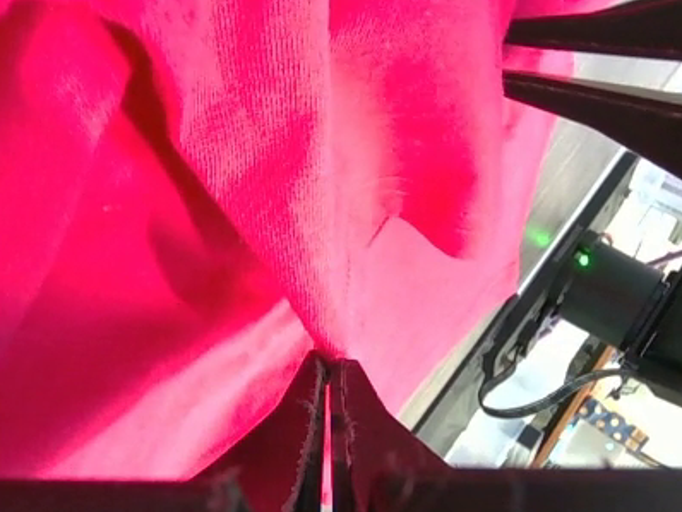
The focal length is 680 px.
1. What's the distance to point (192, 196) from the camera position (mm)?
121
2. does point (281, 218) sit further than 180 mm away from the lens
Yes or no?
No
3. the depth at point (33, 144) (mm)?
85
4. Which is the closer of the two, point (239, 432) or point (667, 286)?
point (239, 432)
